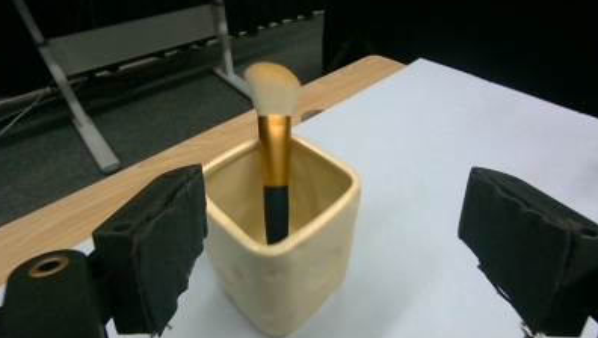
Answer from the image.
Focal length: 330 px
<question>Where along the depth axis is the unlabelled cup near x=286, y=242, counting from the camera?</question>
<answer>That's 16.0 cm.</answer>
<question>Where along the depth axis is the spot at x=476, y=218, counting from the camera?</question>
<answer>That's 9.2 cm.</answer>
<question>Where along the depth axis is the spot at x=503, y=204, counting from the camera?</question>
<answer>That's 8.1 cm.</answer>
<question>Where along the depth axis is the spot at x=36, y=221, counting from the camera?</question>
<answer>That's 33.7 cm.</answer>
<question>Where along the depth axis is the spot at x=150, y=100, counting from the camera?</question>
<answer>That's 169.0 cm.</answer>
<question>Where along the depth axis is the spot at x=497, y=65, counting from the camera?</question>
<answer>That's 93.4 cm.</answer>
